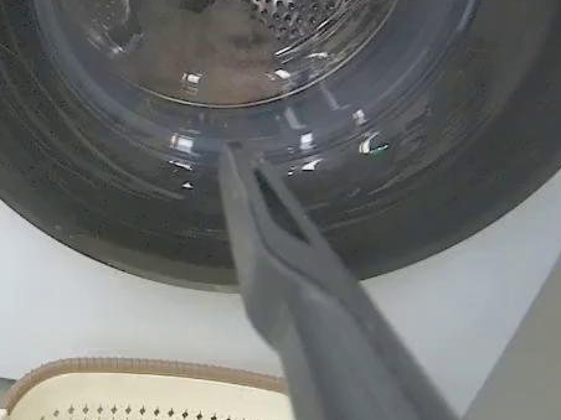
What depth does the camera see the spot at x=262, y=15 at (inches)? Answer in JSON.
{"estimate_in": 18.5}
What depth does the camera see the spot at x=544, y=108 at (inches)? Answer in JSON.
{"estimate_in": 17.6}
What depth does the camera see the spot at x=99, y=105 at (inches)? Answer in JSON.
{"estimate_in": 18.5}
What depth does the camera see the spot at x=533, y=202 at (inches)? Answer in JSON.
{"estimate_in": 21.5}
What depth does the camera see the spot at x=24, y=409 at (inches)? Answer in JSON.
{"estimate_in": 19.0}
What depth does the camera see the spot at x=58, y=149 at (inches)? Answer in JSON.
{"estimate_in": 17.3}
